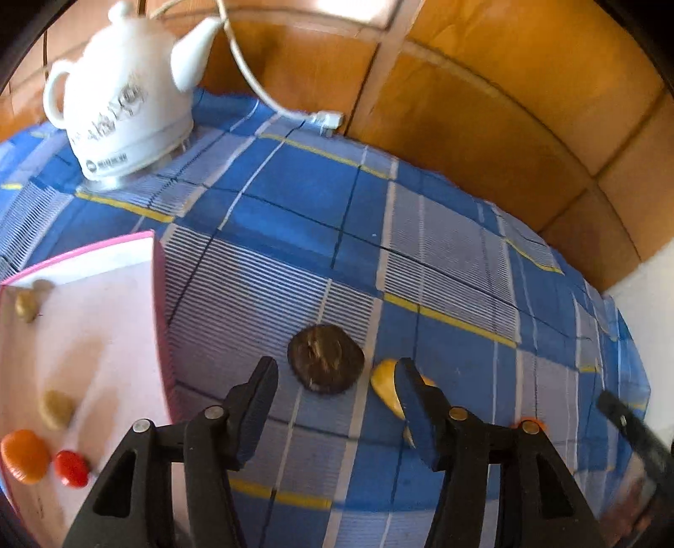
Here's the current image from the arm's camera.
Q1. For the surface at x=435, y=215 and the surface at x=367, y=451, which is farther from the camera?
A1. The surface at x=435, y=215

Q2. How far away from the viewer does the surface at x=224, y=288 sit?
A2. 16.6 centimetres

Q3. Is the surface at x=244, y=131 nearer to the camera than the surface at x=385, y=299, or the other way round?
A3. The surface at x=385, y=299

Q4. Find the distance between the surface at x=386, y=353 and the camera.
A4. 18.2 centimetres

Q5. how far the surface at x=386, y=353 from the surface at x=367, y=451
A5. 7.2 centimetres

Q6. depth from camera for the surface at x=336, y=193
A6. 24.0 centimetres

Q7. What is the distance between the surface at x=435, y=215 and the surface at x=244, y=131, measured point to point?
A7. 25.0 centimetres

